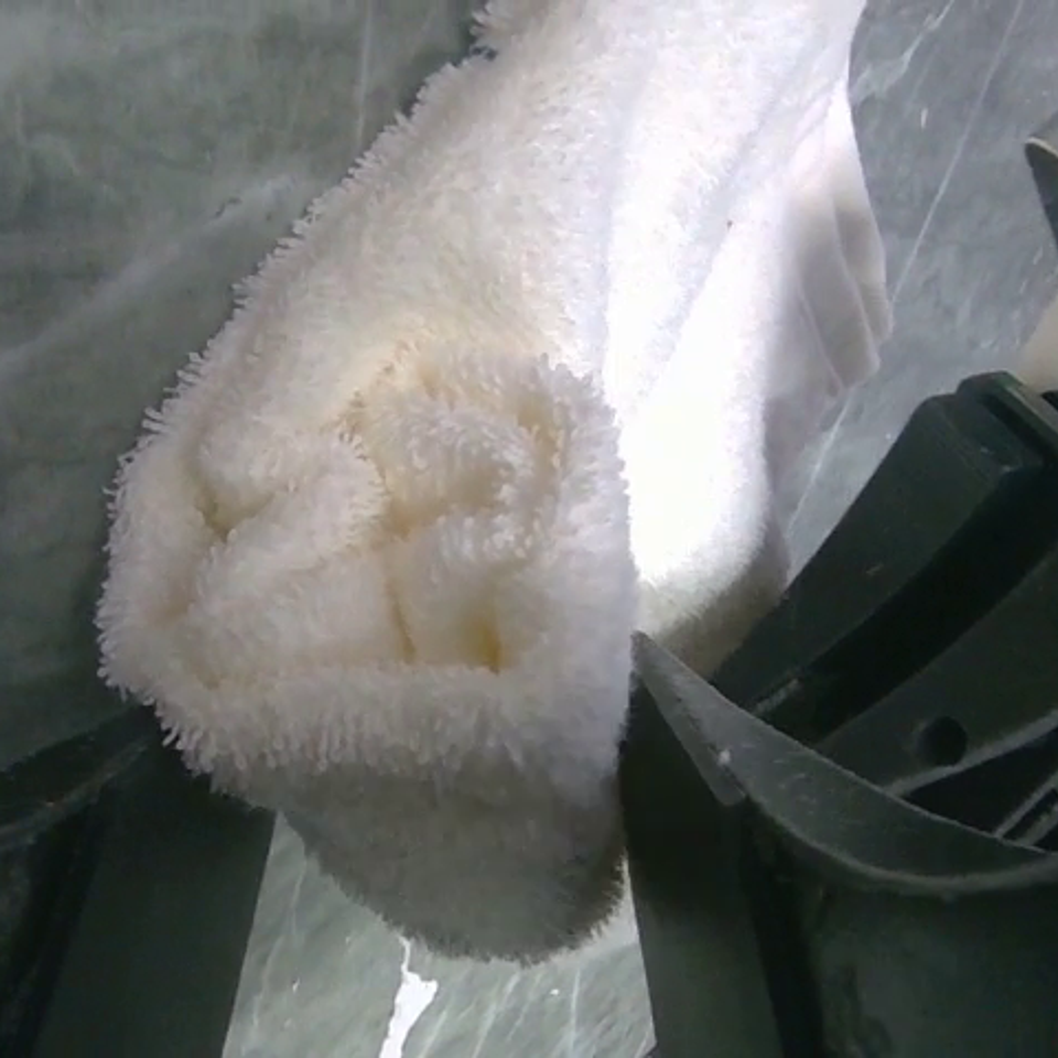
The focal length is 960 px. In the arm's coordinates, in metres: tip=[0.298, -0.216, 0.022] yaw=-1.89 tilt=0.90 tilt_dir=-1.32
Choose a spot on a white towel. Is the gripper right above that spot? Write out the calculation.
White towel: at (457, 474)
Going straight down, the gripper lands at: (358, 599)
Offset right in the image ≈ -0.015 m, after correcting for the viewing angle (in raw pixels, the point is right of the landing spot)
Offset up in the image ≈ 0.038 m
Image right, in the arm's axes = (cos(yaw), sin(yaw)) = (cos(-1.89), sin(-1.89)) = (-0.314, -0.949)
Image up, in the arm's axes = (-sin(yaw), cos(yaw)) = (0.949, -0.314)
Move = offset right × image right + offset up × image up = -0.015 × (-0.314, -0.949) + 0.038 × (0.949, -0.314) = (0.041, 0.002) m
Target = tip + move = (0.298, -0.216) + (0.041, 0.002) = (0.339, -0.214) m
Distance to move = √(0.041² + 0.002²) = 0.041 m
Lined up (within 0.02 m)? 0.041 ≥ 0.02, so no
